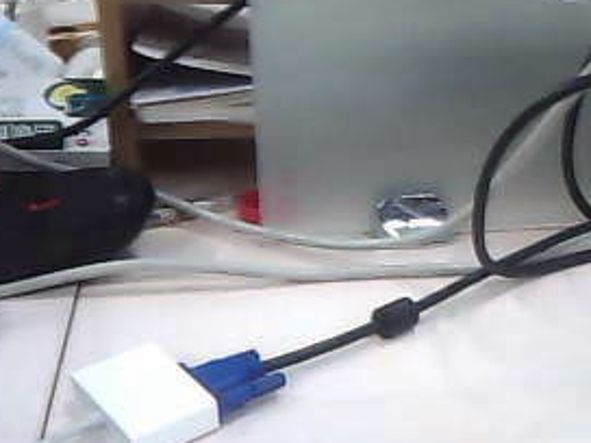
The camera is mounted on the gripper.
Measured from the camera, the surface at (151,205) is 54.2cm away.
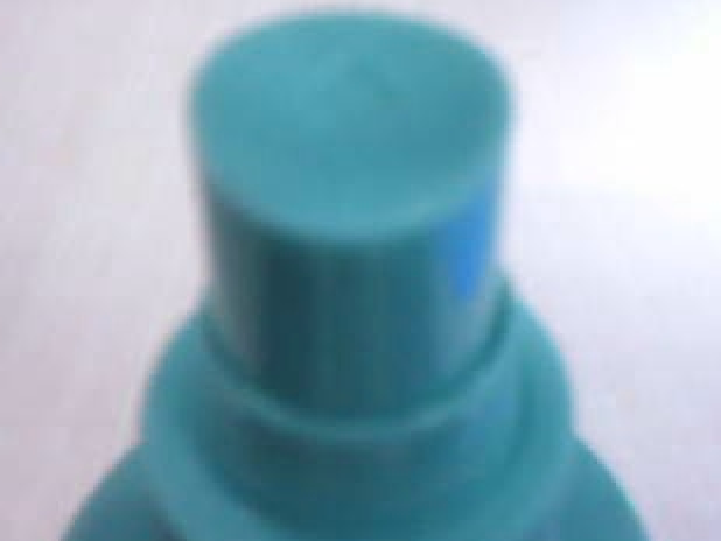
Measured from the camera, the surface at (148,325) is 18.2cm away.
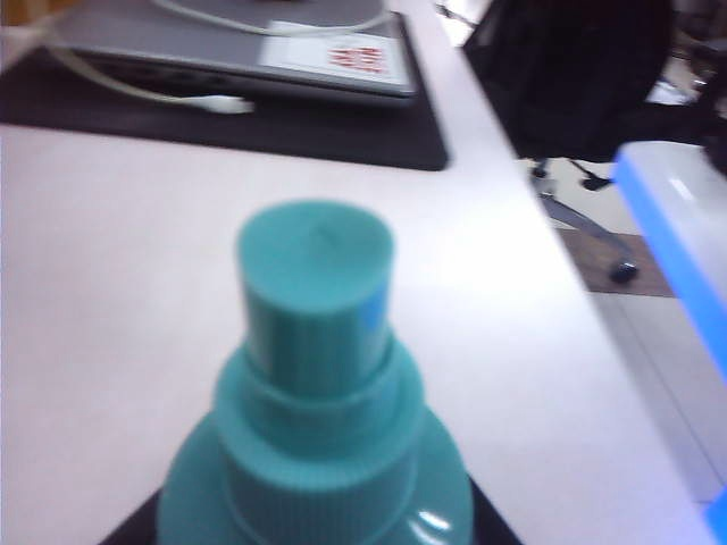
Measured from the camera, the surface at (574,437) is 17.0cm away.
